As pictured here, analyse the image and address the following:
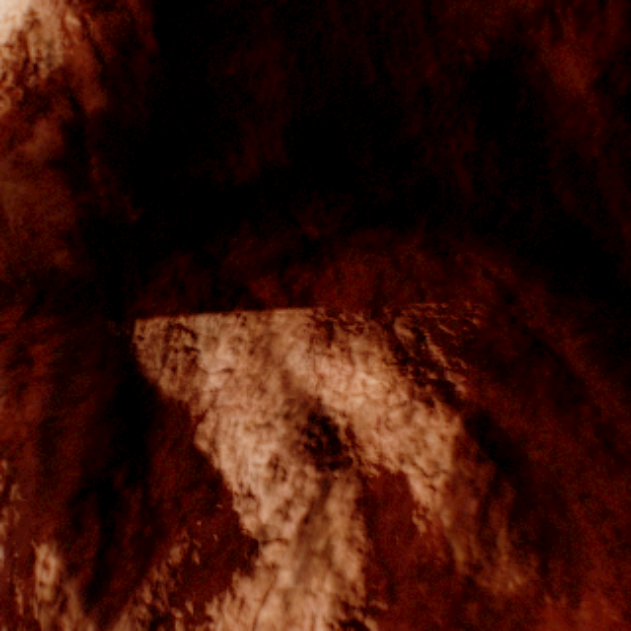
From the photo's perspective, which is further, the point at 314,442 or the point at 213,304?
the point at 213,304

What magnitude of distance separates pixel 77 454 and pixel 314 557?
1074mm

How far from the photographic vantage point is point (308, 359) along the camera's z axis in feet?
8.94

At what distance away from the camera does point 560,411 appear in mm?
2560

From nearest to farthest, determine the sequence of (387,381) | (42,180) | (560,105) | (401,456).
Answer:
(401,456) → (387,381) → (42,180) → (560,105)

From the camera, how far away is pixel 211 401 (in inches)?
107

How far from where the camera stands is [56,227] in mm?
3187

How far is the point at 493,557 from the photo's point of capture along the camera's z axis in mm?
2177

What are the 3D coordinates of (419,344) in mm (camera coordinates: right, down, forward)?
(417, 121, 2705)

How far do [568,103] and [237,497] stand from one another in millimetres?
2564

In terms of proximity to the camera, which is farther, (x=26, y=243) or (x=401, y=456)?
(x=26, y=243)

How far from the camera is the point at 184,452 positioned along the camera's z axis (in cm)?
261

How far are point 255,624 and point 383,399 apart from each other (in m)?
0.94

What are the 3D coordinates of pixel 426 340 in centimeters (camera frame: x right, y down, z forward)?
(45, 10, 272)

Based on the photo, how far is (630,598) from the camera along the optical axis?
85.2 inches

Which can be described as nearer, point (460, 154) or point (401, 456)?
point (401, 456)

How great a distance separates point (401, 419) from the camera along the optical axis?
8.01ft

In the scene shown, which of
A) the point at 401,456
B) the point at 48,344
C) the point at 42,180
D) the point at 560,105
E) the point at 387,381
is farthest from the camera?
the point at 560,105

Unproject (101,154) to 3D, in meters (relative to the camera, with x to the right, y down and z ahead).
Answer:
(-1.16, -0.86, 3.28)

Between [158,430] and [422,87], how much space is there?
7.47ft

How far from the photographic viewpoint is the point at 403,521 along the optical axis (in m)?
2.24

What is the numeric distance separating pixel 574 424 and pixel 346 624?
114cm

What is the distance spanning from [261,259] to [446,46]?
1.48 meters
